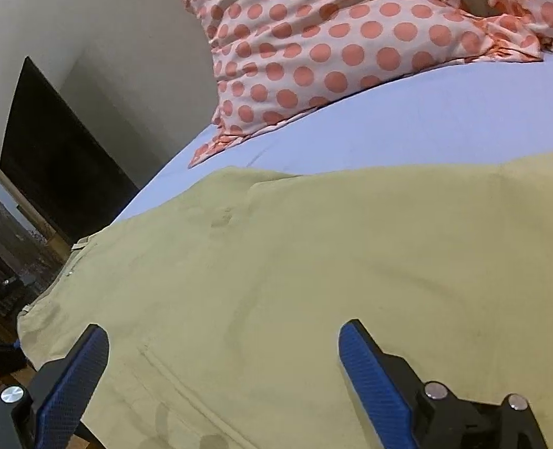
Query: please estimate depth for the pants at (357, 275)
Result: About 16.4 cm.
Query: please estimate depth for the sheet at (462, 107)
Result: About 22.9 cm.
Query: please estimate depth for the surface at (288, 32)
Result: About 38.8 cm.
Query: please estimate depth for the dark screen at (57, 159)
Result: About 95.1 cm.
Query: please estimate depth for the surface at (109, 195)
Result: About 95.7 cm.
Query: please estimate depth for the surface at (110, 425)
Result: About 15.7 cm.
